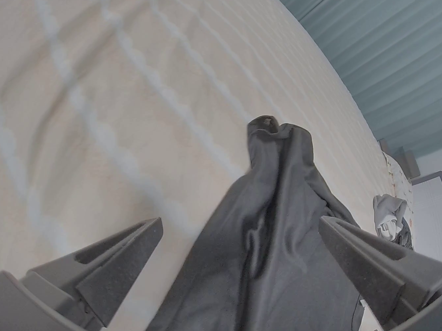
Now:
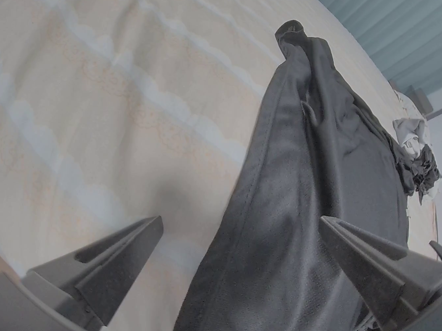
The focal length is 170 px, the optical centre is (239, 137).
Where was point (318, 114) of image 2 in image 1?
[262, 252]
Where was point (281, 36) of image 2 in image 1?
[253, 130]
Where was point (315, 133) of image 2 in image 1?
[249, 278]
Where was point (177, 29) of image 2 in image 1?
[99, 148]
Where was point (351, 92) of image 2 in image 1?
[323, 197]
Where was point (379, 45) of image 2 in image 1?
[377, 104]
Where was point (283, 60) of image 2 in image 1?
[242, 173]
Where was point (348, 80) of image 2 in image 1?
[329, 169]
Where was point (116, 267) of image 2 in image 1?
on the gripper
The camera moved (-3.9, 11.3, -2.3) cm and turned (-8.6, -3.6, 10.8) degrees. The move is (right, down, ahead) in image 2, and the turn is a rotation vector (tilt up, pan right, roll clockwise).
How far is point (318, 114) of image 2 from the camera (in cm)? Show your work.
Match in image 1: (262, 252)
Lens distortion: too large to triangulate
Depth ≈ 18.6 cm
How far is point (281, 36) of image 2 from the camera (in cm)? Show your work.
Match in image 1: (253, 130)
Lens distortion: too large to triangulate
Depth ≈ 23.1 cm
